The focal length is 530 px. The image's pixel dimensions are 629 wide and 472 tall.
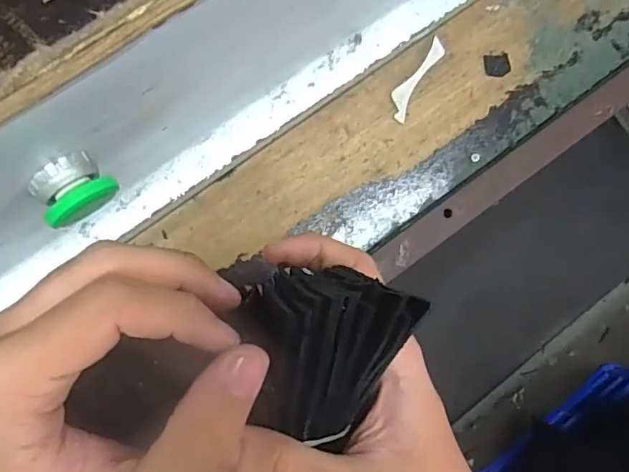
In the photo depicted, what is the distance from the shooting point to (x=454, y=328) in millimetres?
1434

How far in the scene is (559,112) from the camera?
19.61 inches

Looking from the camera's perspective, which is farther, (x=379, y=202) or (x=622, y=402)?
(x=622, y=402)

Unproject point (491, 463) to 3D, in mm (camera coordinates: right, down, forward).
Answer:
(485, 623, 1449)

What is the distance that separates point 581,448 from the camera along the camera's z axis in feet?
3.59

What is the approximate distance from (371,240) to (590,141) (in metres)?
1.24

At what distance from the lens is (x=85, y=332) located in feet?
0.52

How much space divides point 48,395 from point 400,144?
393mm

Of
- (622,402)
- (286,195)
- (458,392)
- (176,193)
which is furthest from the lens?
(458,392)

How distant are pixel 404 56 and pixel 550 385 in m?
1.30

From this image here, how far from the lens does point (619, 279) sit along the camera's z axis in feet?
5.12

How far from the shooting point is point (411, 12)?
41.6cm

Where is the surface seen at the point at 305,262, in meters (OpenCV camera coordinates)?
(-0.004, 0.012, 0.230)

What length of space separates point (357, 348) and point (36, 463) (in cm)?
10.4

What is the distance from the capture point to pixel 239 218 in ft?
1.57

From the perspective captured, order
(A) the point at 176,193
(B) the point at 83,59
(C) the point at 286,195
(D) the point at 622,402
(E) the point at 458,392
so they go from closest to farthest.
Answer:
(B) the point at 83,59
(A) the point at 176,193
(C) the point at 286,195
(D) the point at 622,402
(E) the point at 458,392

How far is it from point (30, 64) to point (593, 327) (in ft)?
5.46

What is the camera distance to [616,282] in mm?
1560

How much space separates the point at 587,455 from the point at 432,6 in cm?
103.4

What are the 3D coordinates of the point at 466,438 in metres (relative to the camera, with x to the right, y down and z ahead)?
(0.417, 0.557, 1.455)

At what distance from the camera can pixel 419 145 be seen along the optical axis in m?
0.49

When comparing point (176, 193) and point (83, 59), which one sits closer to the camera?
point (83, 59)

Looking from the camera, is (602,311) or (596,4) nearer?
(596,4)
